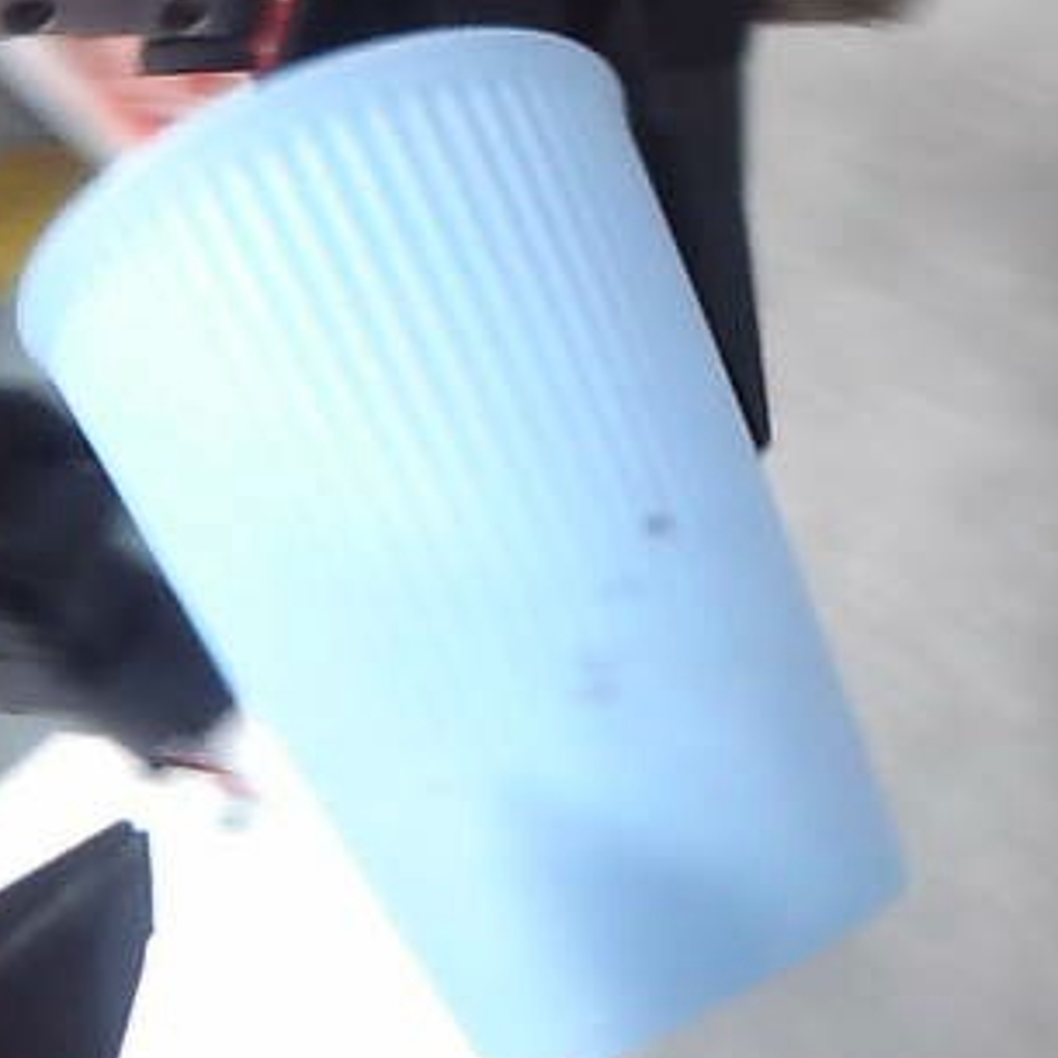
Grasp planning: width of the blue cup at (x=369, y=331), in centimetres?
Probably around 6.4cm.
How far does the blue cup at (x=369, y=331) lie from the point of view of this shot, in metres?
Looks like 0.159m.
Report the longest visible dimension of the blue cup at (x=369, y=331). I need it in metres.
I'd put the blue cup at (x=369, y=331) at 0.106m.
